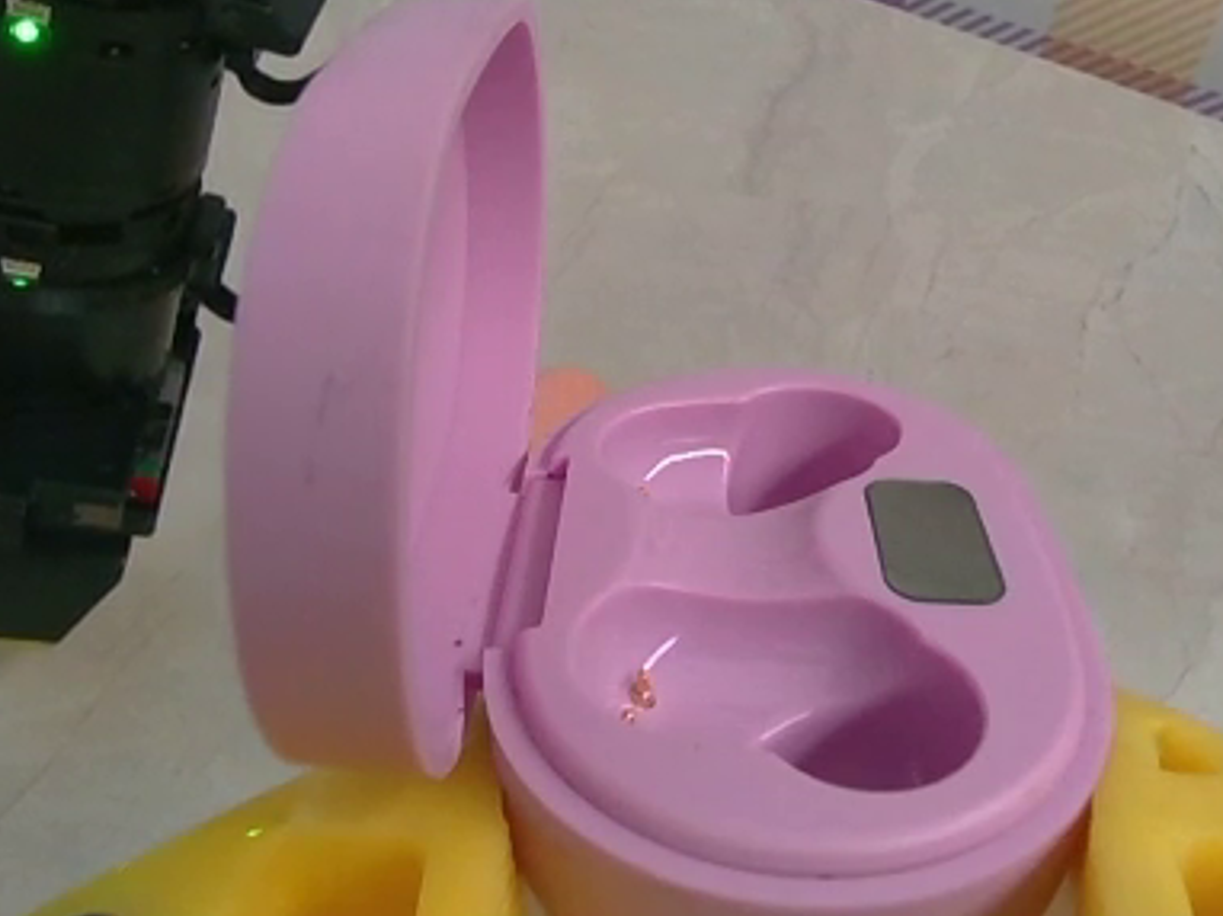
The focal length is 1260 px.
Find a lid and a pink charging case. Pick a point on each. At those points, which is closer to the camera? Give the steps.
Lid: pixel (385, 337), depth ≈ 5.4 cm
Pink charging case: pixel (763, 619), depth ≈ 8.2 cm
Compare the depths: 5.4 < 8.2
Answer: lid
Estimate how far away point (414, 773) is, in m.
0.066
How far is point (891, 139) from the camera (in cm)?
60.6
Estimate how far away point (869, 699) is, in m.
0.080
